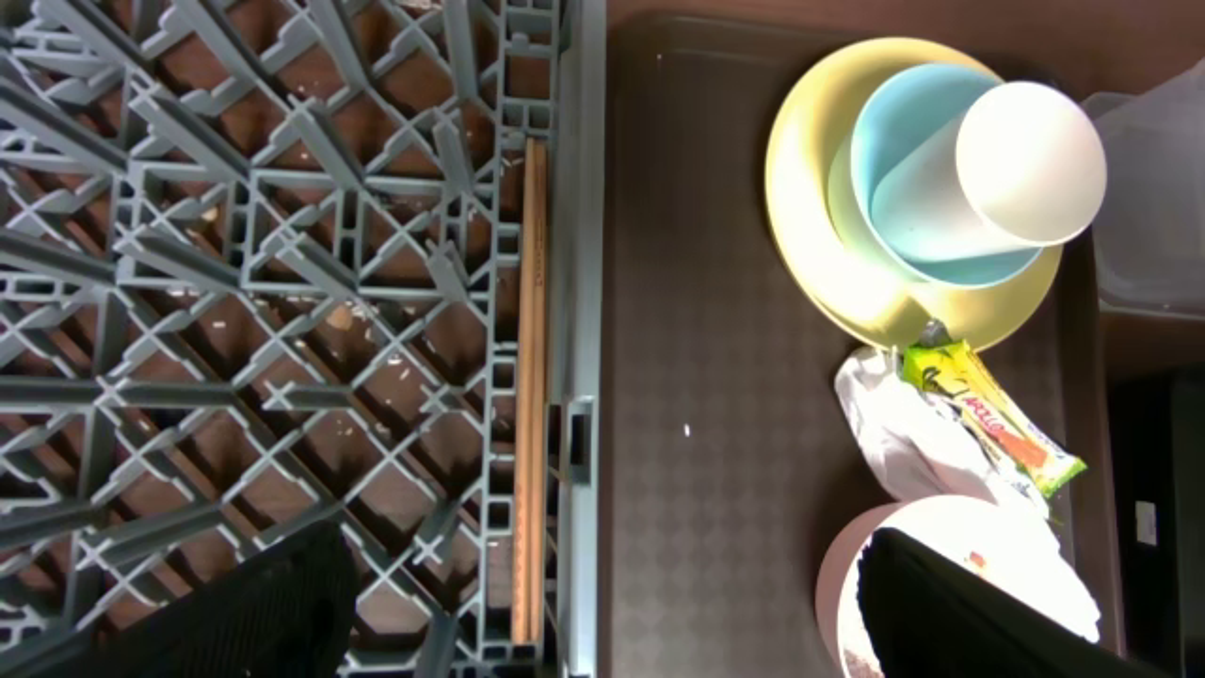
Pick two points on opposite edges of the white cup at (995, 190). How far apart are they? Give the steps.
Real size: about 6.7 cm
Edges: (944, 126), (1039, 245)
Size in the image = sqrt((1039 - 944)^2 + (245 - 126)^2) = 152 px
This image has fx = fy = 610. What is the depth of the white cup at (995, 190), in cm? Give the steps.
Depth = focal length * real size / size in the image = 610 * 6.7 / 152 = 26.9 cm
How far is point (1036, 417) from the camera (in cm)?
35.7
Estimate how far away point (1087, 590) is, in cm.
34.0
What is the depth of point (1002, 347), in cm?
35.8
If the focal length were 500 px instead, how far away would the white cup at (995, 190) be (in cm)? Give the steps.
Depth = focal length * real size / size in the image = 500 * 6.7 / 152 = 22.0 cm
